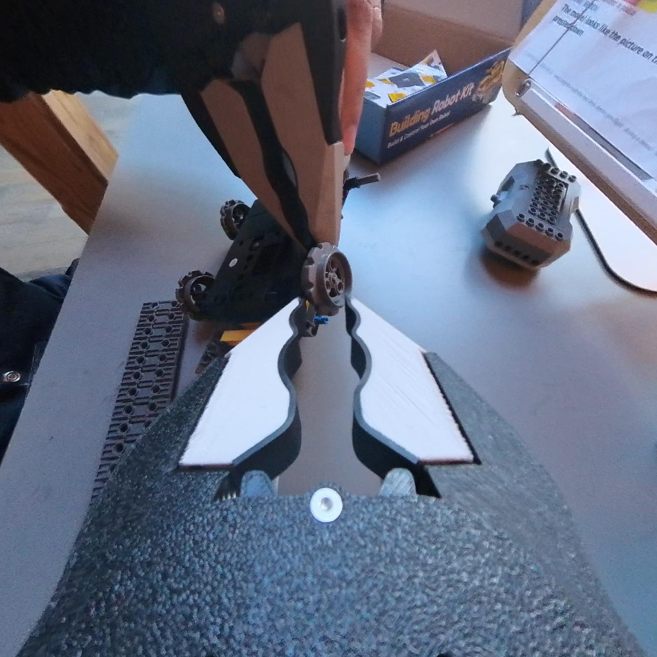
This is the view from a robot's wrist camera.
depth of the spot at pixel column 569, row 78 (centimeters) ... 22.7
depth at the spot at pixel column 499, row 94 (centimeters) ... 39.4
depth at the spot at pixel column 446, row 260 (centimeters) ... 25.2
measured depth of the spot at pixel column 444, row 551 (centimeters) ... 4.6
